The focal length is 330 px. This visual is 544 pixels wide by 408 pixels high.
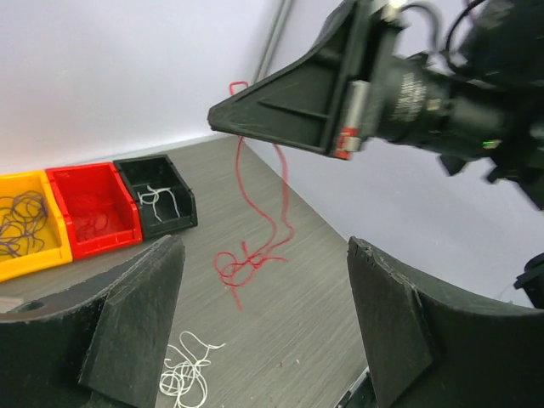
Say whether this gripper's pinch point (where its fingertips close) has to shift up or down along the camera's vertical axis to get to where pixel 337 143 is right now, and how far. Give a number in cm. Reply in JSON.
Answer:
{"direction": "up", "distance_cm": 5.9}

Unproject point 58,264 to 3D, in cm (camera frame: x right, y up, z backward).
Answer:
(-36.1, -9.9, -55.6)

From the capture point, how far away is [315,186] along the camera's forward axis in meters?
0.97

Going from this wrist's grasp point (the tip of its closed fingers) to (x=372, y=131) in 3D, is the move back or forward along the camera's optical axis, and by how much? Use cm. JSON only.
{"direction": "forward", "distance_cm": 6.6}

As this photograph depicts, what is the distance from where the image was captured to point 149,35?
2.243ft

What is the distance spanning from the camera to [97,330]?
0.245ft

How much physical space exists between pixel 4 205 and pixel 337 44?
65.7 cm

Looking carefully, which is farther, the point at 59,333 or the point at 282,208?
the point at 282,208

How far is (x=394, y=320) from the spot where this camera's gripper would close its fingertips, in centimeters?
6.8

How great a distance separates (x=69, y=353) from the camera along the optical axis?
0.06m

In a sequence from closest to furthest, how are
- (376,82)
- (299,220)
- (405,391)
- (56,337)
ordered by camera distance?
(56,337) < (405,391) < (376,82) < (299,220)

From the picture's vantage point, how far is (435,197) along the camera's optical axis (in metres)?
0.75

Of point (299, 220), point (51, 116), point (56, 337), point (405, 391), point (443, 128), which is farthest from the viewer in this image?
point (299, 220)

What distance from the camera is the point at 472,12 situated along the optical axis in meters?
0.22

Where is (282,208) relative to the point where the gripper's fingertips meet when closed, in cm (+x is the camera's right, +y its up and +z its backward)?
(2.9, 1.1, -75.1)

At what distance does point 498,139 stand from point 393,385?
0.22 meters

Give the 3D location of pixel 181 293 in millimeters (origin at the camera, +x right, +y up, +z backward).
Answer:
(-171, -164, -624)

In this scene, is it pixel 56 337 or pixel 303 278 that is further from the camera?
pixel 303 278

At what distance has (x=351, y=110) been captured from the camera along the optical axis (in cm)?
21.2

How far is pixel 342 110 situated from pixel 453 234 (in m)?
0.66

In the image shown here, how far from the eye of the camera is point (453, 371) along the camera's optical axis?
6.6cm

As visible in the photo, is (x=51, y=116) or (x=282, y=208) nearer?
(x=51, y=116)

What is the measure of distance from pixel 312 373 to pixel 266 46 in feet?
2.69

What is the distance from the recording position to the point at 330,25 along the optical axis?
217mm

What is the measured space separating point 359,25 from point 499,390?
0.21 meters

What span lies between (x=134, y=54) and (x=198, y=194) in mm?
333

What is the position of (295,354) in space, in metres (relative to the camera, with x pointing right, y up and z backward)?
(0.042, -0.277, -0.621)
